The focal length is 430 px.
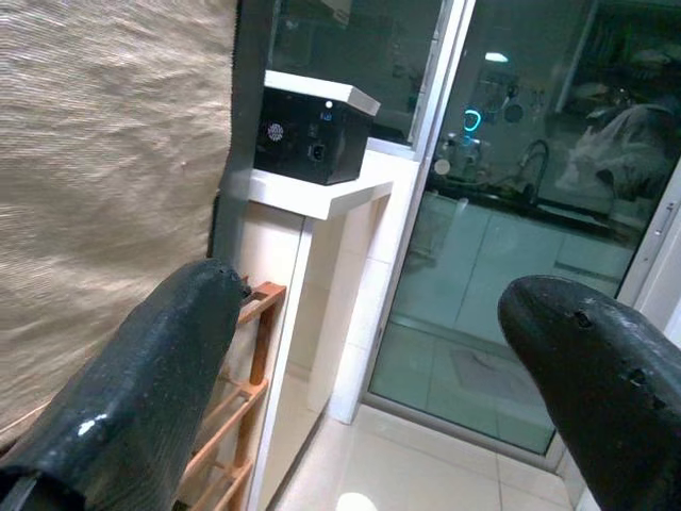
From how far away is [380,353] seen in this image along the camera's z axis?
1.318 metres

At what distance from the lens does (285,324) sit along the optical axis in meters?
0.704

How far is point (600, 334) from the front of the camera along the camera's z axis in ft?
0.229

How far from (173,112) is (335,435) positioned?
1.038 metres

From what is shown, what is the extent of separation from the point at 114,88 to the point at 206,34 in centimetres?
11.6

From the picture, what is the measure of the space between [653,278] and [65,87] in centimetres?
113.0

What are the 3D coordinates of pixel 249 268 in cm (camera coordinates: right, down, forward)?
(-14.6, 2.7, 69.6)

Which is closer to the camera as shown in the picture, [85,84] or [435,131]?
[85,84]

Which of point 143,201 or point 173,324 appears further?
point 143,201

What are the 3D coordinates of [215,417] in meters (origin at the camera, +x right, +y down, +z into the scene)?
(-0.187, 0.251, 0.645)

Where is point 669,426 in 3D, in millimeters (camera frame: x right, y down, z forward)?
(46, 24, 59)

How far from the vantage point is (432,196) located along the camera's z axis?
1.149m

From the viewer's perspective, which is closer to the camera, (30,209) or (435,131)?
(30,209)

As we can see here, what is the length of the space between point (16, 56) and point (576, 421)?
29.1 centimetres

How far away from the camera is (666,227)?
92.6cm

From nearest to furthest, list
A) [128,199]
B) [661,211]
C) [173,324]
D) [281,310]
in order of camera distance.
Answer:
[173,324] → [128,199] → [281,310] → [661,211]

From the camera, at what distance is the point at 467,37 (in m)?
1.005

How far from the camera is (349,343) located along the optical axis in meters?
1.159

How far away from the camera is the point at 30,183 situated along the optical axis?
0.248 metres

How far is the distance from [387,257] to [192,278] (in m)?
1.025

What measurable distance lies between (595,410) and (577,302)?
0.060 feet

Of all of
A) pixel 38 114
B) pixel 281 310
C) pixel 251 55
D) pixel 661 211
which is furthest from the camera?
pixel 661 211

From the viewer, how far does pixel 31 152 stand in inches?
9.53
